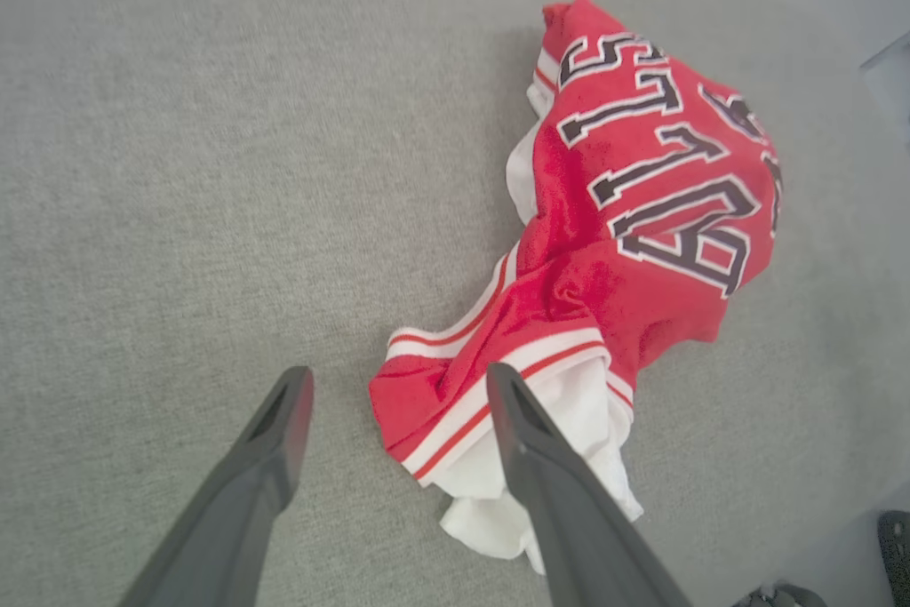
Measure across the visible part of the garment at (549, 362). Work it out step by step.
Physical size ≈ 25.1 cm
Opposite edges: (464, 545), (688, 67)
Size in the image = √((688 - 464)² + (545 - 67)²) = 528 px
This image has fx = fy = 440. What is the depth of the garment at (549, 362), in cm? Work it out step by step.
Distance from the camera = focal length · physical size / size in the image = 440 · 25.1 / 528 = 20.9 cm
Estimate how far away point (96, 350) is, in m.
0.17
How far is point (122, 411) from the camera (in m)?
0.17
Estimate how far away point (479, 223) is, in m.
0.23
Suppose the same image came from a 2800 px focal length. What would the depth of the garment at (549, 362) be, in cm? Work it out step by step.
Distance from the camera = focal length · physical size / size in the image = 2800 · 25.1 / 528 = 133.1 cm
